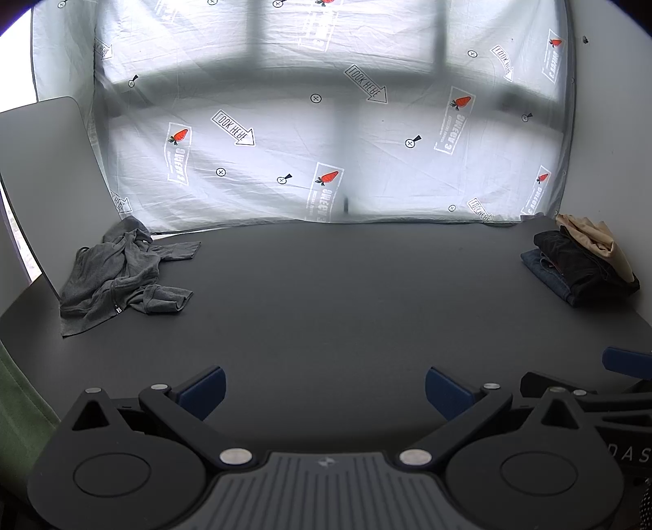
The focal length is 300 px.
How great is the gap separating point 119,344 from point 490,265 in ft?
3.07

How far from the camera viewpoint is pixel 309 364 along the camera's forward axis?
0.49 meters

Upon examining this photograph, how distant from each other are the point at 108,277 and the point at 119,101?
559mm

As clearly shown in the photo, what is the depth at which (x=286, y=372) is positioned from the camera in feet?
1.57

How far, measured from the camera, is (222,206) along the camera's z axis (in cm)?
90.1

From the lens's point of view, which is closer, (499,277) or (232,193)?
(499,277)

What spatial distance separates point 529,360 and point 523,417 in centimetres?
53.0

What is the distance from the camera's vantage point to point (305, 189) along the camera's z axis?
89.0 centimetres

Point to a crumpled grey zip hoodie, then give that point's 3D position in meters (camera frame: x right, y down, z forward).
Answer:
(122, 277), at (-0.499, -0.048, 0.632)

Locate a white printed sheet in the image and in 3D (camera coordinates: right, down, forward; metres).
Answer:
(326,122), at (0.004, -0.490, 0.758)

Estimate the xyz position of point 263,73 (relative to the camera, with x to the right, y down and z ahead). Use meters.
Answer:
(-0.170, -0.611, 0.658)

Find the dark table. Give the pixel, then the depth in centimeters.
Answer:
[346,294], 65.1 centimeters

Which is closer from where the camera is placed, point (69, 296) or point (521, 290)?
point (69, 296)

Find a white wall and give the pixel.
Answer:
(611, 122)

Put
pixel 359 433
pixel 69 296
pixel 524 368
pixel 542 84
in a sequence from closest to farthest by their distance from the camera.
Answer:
pixel 359 433, pixel 524 368, pixel 69 296, pixel 542 84

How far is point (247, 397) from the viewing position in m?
0.44

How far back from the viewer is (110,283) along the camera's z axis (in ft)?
1.99

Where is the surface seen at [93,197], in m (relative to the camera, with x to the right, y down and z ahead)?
(-0.688, -0.297, 0.673)

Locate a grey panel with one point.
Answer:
(45, 175)

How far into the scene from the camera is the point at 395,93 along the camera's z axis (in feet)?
2.33

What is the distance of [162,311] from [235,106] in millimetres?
586

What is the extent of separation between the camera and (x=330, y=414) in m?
0.42
